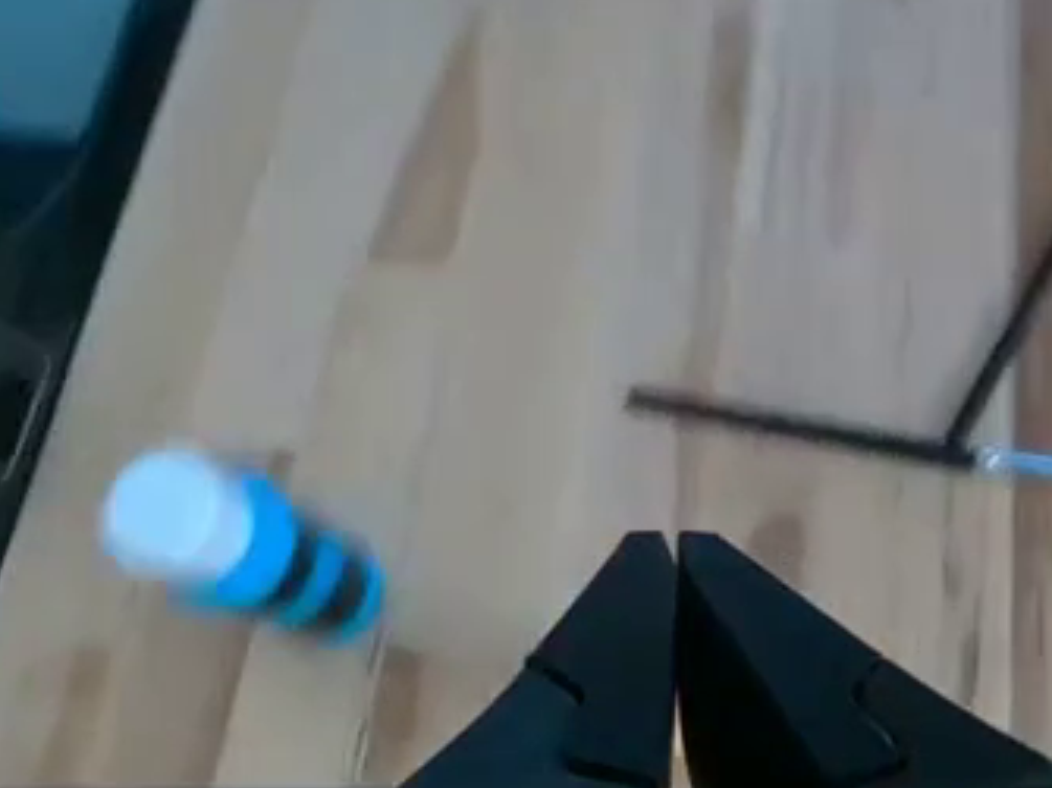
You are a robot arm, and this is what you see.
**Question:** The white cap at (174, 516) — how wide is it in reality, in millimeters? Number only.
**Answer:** 31

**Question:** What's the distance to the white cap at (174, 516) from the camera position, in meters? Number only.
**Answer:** 0.222

